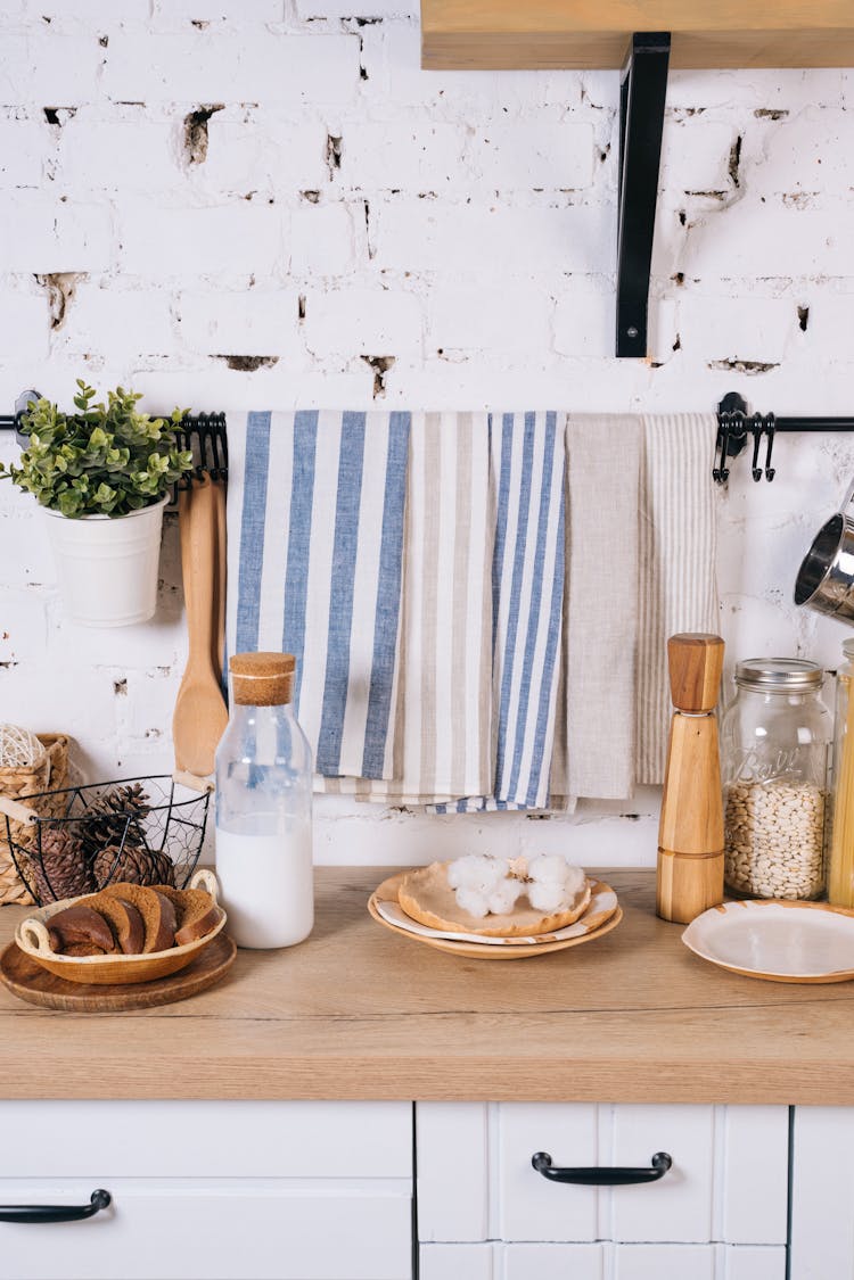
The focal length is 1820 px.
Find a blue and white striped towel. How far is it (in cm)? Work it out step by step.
Position in the image: (523, 608)
Opposite edges: (515, 808), (534, 416)
Size in pixels = sqrt((534 - 515)**2 + (808 - 416)**2) = 392 px
True size ~ 36.2 cm
Depth = focal length * true size / size in pixels = 1820 * 36.2 / 392 = 168.1 cm
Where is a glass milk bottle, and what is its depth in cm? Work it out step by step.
Position in the image: (265, 807)
Opposite edges: (260, 653), (268, 944)
Size in pixels = sqrt((268 - 260)**2 + (944 - 653)**2) = 291 px
True size ~ 24.9 cm
Depth = focal length * true size / size in pixels = 1820 * 24.9 / 291 = 155.7 cm
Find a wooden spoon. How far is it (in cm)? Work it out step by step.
Position in the image: (199, 624)
Opposite edges: (197, 775), (205, 475)
Size in pixels = sqrt((205 - 197)**2 + (775 - 475)**2) = 300 px
True size ~ 28.2 cm
Depth = focal length * true size / size in pixels = 1820 * 28.2 / 300 = 171.1 cm
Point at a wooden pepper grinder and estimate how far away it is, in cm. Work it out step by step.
Position in the image: (691, 784)
Opposite edges: (687, 922), (697, 633)
Size in pixels = sqrt((697 - 687)**2 + (922 - 633)**2) = 289 px
True size ~ 25.3 cm
Depth = focal length * true size / size in pixels = 1820 * 25.3 / 289 = 159.3 cm
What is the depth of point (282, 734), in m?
1.57
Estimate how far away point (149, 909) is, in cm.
149.4
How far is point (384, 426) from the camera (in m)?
1.68
